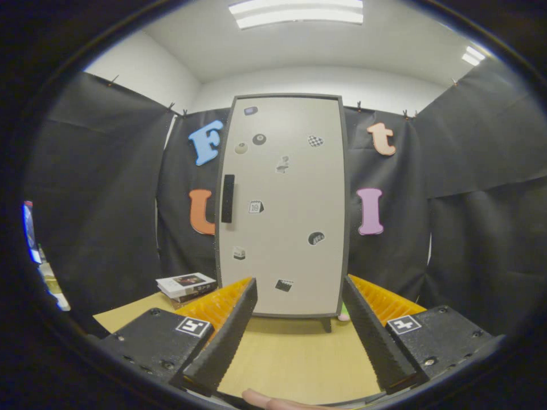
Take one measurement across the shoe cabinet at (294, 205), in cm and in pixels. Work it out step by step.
Real size ≈ 34.6 cm
Edges: (219, 204), (346, 206)
Apparent size = sqrt((346 - 219)^2 + (206 - 204)^2) = 127 px
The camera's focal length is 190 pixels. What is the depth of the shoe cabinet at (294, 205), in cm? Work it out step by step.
Depth = focal length * real size / apparent size = 190 * 34.6 / 127 = 51.8 cm
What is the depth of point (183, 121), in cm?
108.8
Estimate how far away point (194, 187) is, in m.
1.028
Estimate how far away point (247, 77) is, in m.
1.545
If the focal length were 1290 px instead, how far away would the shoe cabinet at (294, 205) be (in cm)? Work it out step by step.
Depth = focal length * real size / apparent size = 1290 * 34.6 / 127 = 351.4 cm
